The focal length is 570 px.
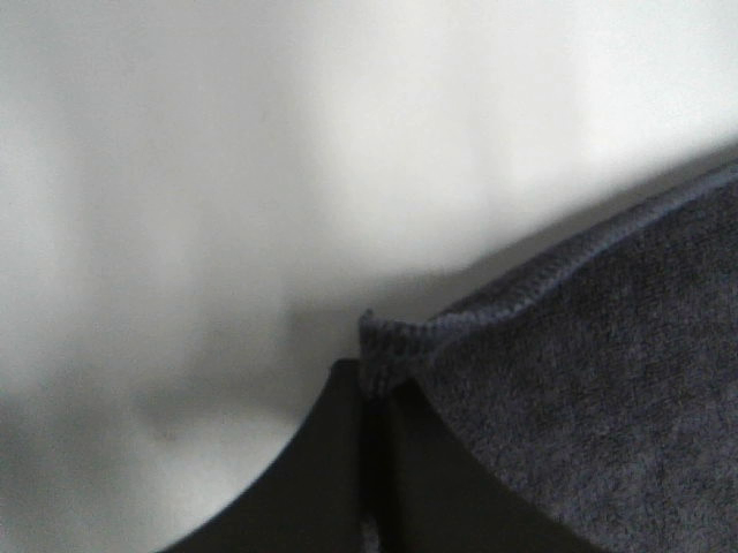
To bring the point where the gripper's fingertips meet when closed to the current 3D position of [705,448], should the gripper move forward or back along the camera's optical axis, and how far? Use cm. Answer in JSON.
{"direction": "forward", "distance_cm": 2.3}

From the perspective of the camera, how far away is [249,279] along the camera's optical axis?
0.367 feet

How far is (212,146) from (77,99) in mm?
23

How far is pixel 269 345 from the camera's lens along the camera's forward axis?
4.54 inches

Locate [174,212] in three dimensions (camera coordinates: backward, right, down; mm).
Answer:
(-105, -35, -7)

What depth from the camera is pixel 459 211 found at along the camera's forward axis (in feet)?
0.408

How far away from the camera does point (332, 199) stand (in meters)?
0.115

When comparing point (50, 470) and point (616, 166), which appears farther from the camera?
point (616, 166)

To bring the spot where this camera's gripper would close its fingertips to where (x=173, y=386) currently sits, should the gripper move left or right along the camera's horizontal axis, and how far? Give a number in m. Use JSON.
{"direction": "left", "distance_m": 0.037}

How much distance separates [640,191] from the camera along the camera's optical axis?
0.140 metres

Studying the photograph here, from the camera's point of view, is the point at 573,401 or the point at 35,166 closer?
the point at 35,166

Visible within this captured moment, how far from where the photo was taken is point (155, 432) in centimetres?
11.1

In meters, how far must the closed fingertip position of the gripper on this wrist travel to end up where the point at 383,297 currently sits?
0.022

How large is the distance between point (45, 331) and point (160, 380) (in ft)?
0.072

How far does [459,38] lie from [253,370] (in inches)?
3.14

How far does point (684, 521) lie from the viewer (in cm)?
14.4

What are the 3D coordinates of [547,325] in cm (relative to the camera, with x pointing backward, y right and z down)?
(-13.1, 4.1, 1.7)

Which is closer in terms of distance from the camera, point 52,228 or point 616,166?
point 52,228

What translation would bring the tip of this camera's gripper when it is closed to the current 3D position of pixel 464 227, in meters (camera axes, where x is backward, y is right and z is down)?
(-0.005, 0.022, -0.037)

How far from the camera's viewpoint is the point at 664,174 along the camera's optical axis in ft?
0.464

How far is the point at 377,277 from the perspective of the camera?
121 mm

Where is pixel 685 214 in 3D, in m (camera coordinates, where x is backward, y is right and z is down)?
(-0.138, 0.077, -0.009)

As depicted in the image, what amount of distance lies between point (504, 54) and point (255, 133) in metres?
0.055
